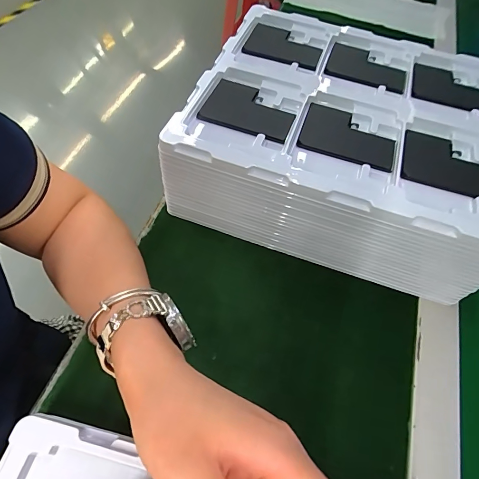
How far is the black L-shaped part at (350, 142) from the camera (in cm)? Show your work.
Endpoints: (303, 124), (394, 150)
Real span ≈ 9.3 cm
Span in the image = √((394 - 303)² + (150 - 124)²) = 95 px
Focal length ≈ 340 px
Depth = focal length · real span / span in the image = 340 · 9.3 / 95 = 33.3 cm
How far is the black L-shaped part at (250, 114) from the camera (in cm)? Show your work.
Endpoints: (207, 98), (292, 123)
Real span ≈ 8.9 cm
Span in the image = √((292 - 207)² + (123 - 98)²) = 89 px
Depth = focal length · real span / span in the image = 340 · 8.9 / 89 = 34.0 cm
